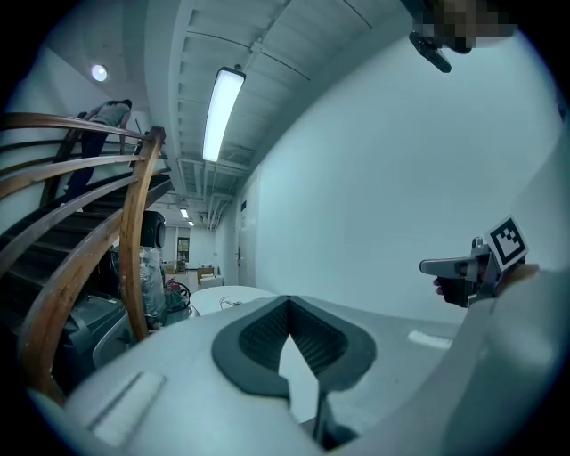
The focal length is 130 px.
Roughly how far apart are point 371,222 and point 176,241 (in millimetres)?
5535

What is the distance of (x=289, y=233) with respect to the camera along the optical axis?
916 millimetres

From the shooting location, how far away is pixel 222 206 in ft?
10.498

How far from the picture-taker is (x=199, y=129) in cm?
128.7

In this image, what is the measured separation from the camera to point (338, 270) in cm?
57.5

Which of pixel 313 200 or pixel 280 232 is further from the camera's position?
pixel 280 232

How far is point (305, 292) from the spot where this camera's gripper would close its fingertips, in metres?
0.710

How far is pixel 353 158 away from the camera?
54.0 centimetres

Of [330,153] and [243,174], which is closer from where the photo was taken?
[330,153]

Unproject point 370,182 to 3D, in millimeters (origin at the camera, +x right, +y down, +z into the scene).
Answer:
(334, -186, 475)

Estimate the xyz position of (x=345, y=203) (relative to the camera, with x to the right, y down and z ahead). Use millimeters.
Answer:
(263, -113, 575)

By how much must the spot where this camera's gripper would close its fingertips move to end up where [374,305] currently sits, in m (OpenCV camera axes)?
(0.323, 0.239, 0.305)

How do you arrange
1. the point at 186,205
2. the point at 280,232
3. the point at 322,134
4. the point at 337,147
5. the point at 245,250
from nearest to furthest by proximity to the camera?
the point at 337,147, the point at 322,134, the point at 280,232, the point at 245,250, the point at 186,205

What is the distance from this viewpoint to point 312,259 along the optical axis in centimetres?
72.1

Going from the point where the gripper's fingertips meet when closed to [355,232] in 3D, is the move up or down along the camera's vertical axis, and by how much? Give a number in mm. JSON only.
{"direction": "up", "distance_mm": 35}

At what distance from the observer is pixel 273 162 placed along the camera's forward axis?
1.220 m

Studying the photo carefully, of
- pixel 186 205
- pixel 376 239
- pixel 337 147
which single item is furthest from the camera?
pixel 186 205

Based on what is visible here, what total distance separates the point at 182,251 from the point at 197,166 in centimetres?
381.5

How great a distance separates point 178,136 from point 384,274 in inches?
93.89

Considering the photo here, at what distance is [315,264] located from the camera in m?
0.695

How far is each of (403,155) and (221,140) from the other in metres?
1.525

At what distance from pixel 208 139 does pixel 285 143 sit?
2.704 feet

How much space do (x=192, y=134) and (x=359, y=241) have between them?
7.070ft

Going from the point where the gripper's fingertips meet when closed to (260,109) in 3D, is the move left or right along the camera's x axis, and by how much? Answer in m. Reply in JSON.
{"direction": "left", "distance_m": 0.289}

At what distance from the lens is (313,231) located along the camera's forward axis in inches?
28.59

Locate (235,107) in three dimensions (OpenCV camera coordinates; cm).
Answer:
(-54.1, -128.7, 109.1)

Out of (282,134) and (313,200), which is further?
(282,134)
